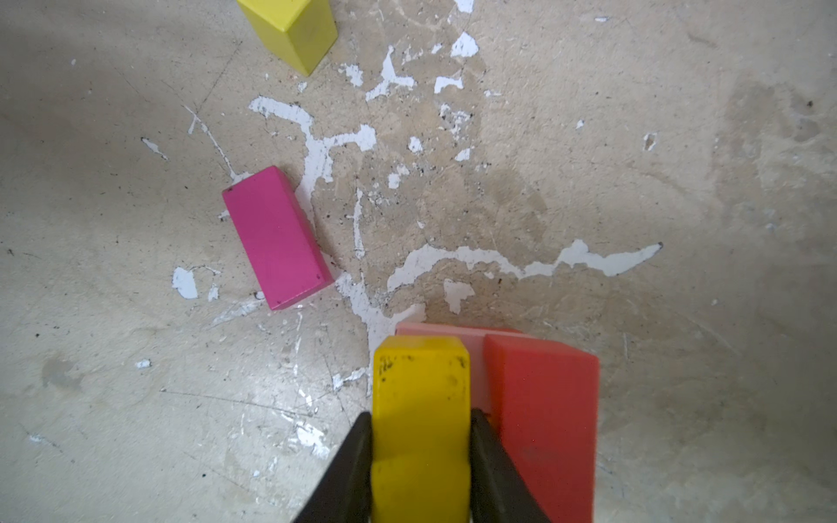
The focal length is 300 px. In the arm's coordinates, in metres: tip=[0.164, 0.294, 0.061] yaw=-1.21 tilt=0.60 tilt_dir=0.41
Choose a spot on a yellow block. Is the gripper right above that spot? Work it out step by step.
Yellow block: at (420, 385)
Spot straight below the gripper: (414, 428)
Gap right in the picture ≈ 0.002 m
Gap up in the picture ≈ 0.014 m
Picture right, in the arm's axes = (cos(yaw), sin(yaw)) = (cos(-1.21), sin(-1.21)) = (0.353, -0.936)
Picture up, in the arm's axes = (-sin(yaw), cos(yaw)) = (0.936, 0.353)
Move = gap right · picture right + gap up · picture up = 0.002 · (0.353, -0.936) + 0.014 · (0.936, 0.353) = (0.014, 0.003) m
New position = tip + move = (0.164, 0.294) + (0.014, 0.003) = (0.178, 0.297) m
Length of the move = √(0.014² + 0.003²) = 0.014 m
Lined up (within 0.02 m)? 0.014 < 0.02, so yes
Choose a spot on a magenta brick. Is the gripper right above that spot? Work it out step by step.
Magenta brick: at (276, 236)
Spot straight below the gripper: (414, 428)
Gap right in the picture ≈ -0.067 m
Gap up in the picture ≈ 0.066 m
Picture right, in the arm's axes = (cos(yaw), sin(yaw)) = (cos(-1.21), sin(-1.21)) = (0.353, -0.936)
Picture up, in the arm's axes = (-sin(yaw), cos(yaw)) = (0.936, 0.353)
Move = gap right · picture right + gap up · picture up = -0.067 · (0.353, -0.936) + 0.066 · (0.936, 0.353) = (0.038, 0.086) m
New position = tip + move = (0.164, 0.294) + (0.038, 0.086) = (0.202, 0.380) m
Length of the move = √(0.038² + 0.086²) = 0.094 m
Lined up (within 0.02 m)? 0.094 ≥ 0.02, so no
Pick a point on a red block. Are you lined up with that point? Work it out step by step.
Red block: at (543, 408)
Spot straight below the gripper: (414, 428)
Gap right in the picture ≈ 0.038 m
Gap up in the picture ≈ 0.008 m
Picture right, in the arm's axes = (cos(yaw), sin(yaw)) = (cos(-1.21), sin(-1.21)) = (0.353, -0.936)
Picture up, in the arm's axes = (-sin(yaw), cos(yaw)) = (0.936, 0.353)
Move = gap right · picture right + gap up · picture up = 0.038 · (0.353, -0.936) + 0.008 · (0.936, 0.353) = (0.021, -0.033) m
New position = tip + move = (0.164, 0.294) + (0.021, -0.033) = (0.185, 0.261) m
Length of the move = √(0.021² + (-0.033)²) = 0.039 m
Lined up (within 0.02 m)? 0.039 ≥ 0.02, so no
